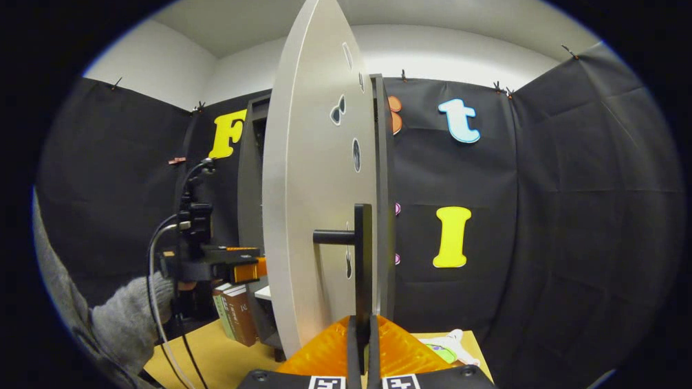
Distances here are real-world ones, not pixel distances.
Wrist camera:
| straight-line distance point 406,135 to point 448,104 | 29.3 cm. |
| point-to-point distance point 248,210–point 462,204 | 81.0 cm. |
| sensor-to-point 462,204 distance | 84.8 cm. |
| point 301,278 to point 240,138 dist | 115.6 cm. |
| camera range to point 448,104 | 90.2 cm. |
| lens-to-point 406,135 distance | 92.2 cm. |
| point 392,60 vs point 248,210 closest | Point 248,210. |
